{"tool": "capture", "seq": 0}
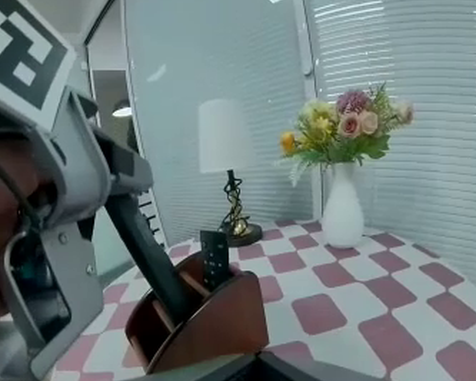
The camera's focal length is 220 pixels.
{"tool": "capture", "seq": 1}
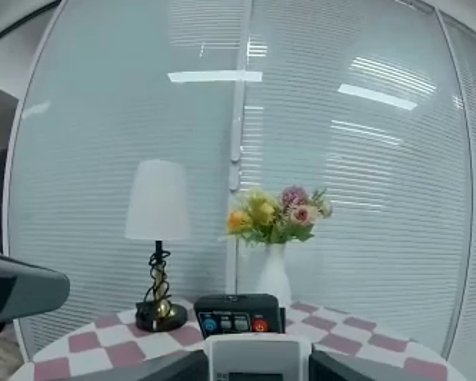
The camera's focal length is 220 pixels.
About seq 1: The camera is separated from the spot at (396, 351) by 28.1cm.
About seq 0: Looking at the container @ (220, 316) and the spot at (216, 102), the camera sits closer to the container @ (220, 316).
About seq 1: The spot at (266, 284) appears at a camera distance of 50.2cm.
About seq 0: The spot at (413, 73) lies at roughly 44.6cm from the camera.
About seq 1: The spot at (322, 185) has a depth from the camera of 73.2cm.
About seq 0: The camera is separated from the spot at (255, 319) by 21.5cm.
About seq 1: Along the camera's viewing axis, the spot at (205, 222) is 72.2cm out.
